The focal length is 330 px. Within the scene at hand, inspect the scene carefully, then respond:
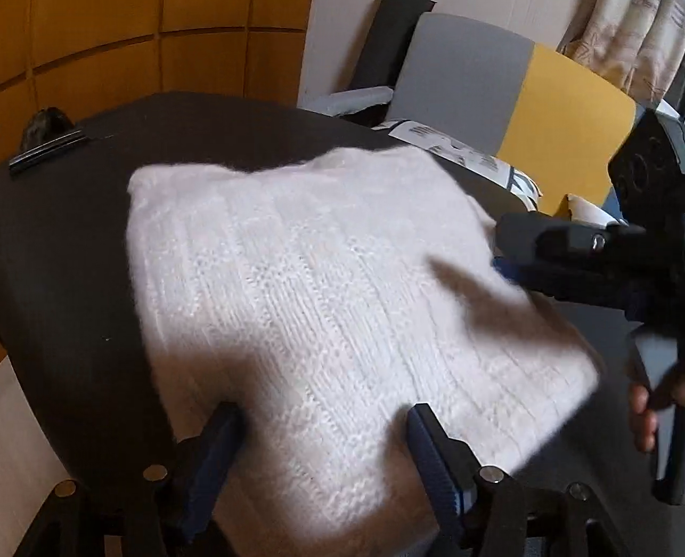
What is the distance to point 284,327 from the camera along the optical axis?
0.417 ft

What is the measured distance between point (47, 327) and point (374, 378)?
0.714 feet

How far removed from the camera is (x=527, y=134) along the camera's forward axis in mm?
849

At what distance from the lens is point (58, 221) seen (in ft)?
0.775

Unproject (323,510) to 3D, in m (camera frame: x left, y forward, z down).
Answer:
(0.006, 0.092, 0.079)

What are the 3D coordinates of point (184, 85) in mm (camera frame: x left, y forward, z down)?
(448, 767, -591)

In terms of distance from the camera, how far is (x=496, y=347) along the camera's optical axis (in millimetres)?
159

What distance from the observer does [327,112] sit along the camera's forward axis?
675 millimetres

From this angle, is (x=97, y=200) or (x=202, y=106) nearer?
(x=97, y=200)

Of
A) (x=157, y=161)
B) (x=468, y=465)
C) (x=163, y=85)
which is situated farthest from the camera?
(x=163, y=85)

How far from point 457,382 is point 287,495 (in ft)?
0.294

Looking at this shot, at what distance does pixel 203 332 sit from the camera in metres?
0.123

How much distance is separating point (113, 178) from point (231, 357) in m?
0.323

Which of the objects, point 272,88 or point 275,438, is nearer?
point 275,438

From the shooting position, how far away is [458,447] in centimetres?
8.6

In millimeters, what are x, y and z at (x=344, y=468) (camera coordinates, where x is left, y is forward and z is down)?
(-1, 102, 67)

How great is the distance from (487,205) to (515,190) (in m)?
0.441

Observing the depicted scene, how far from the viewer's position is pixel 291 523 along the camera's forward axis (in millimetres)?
89

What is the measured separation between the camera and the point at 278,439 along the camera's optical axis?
105 mm

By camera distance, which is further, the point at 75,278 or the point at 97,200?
the point at 97,200

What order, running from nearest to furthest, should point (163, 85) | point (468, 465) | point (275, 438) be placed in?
point (468, 465) → point (275, 438) → point (163, 85)

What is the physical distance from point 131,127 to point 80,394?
0.501 meters

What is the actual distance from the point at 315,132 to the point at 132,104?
48.4 cm
